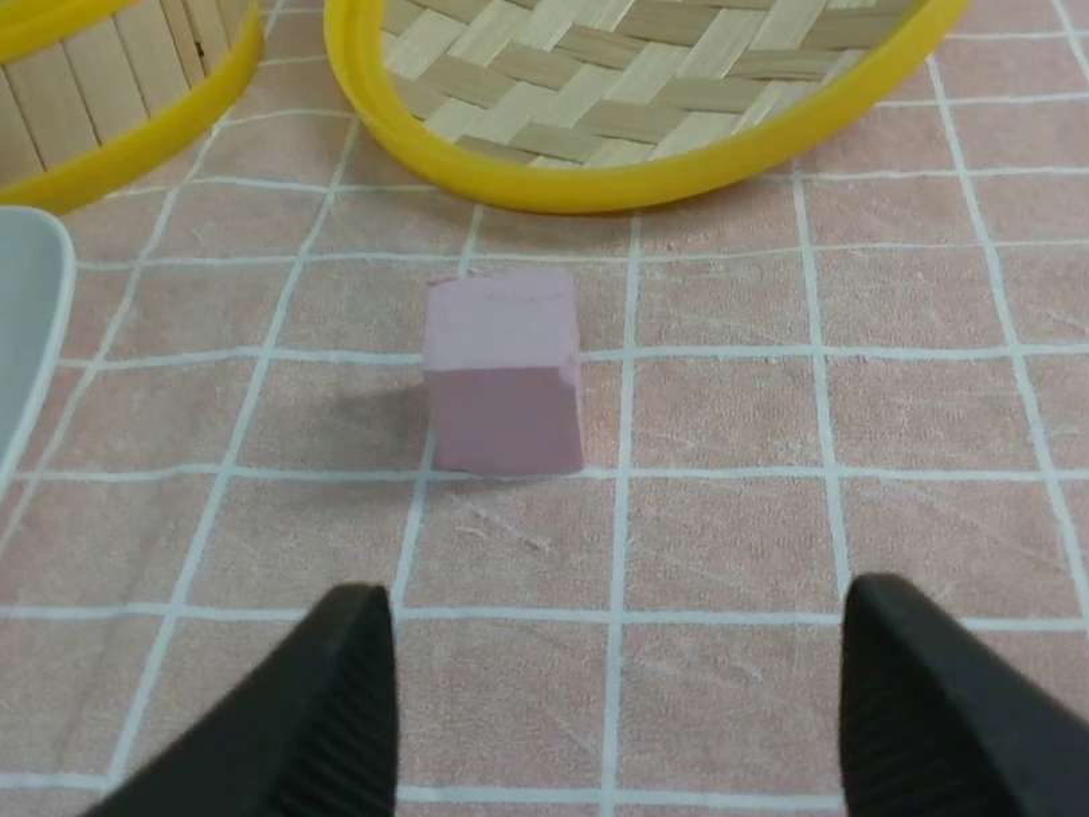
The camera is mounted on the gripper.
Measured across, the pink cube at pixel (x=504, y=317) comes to 0.035 meters.
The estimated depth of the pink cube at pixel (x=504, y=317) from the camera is 0.279 meters.
